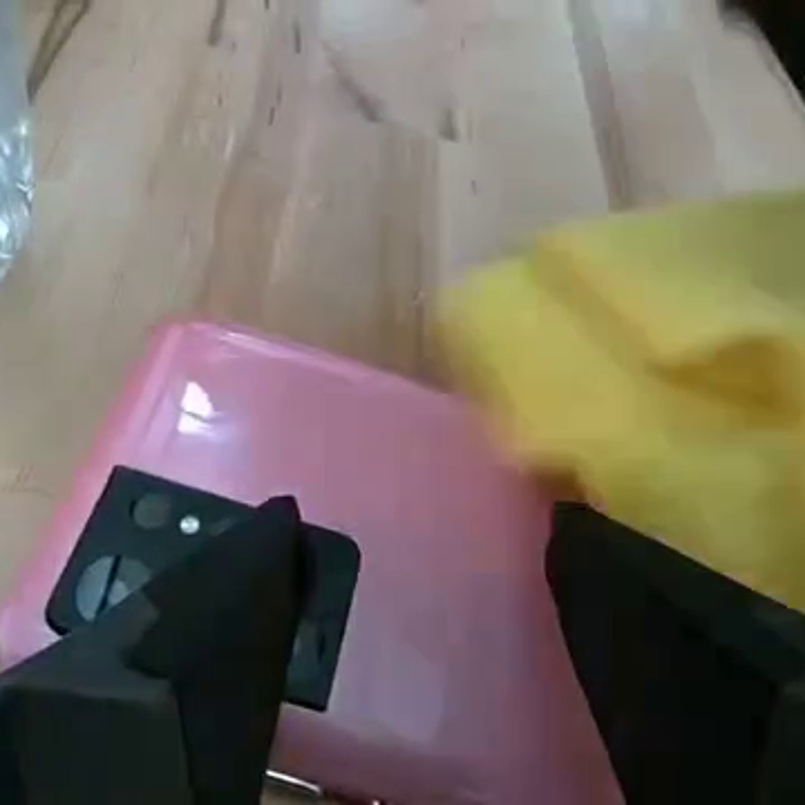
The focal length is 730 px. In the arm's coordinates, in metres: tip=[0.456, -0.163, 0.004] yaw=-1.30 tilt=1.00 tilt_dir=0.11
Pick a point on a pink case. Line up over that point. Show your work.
Pink case: pixel (251, 417)
Going straight down, the gripper lands at: (412, 563)
Offset right in the image: about -0.028 m
Offset up in the image: about 0.023 m
Image right, in the arm's axes = (cos(yaw), sin(yaw)) = (cos(-1.30), sin(-1.30)) = (0.267, -0.964)
Image up, in the arm's axes = (-sin(yaw), cos(yaw)) = (0.964, 0.267)
Move = offset right * image right + offset up * image up = -0.028 * (0.267, -0.964) + 0.023 * (0.964, 0.267) = (0.015, 0.033) m
Target = tip + move = (0.456, -0.163) + (0.015, 0.033) = (0.471, -0.130) m
Length of the move = sqrt(0.015^2 + 0.033^2) = 0.036 m
Lined up before moving (within 0.02 m)? 0.036 >= 0.02, so no
